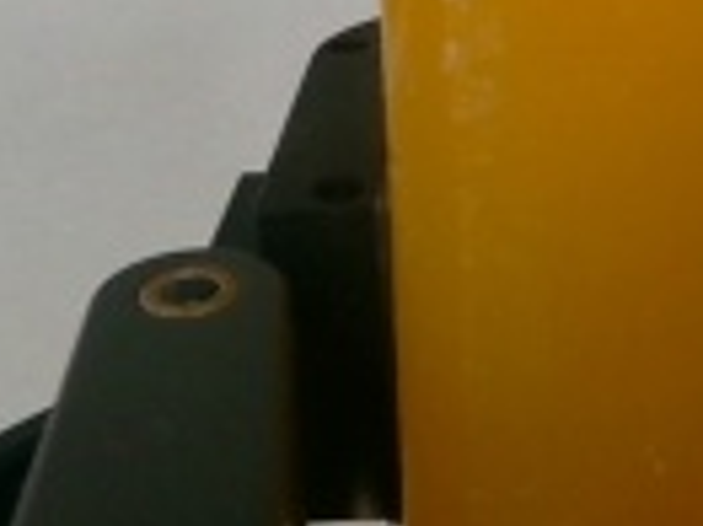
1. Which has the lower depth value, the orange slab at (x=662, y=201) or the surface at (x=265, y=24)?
Comparing the orange slab at (x=662, y=201) with the surface at (x=265, y=24), the nearer to the camera is the orange slab at (x=662, y=201).
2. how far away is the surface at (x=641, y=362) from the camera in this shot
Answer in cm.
Relative to the camera, the surface at (x=641, y=362) sits at a depth of 7.2 cm.
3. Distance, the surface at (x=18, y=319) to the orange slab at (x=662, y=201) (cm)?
The distance separating the surface at (x=18, y=319) and the orange slab at (x=662, y=201) is roughly 15.3 cm.
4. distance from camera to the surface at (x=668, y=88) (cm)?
Seen from the camera, the surface at (x=668, y=88) lies at a depth of 7.0 cm.
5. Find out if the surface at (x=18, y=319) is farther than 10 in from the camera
no
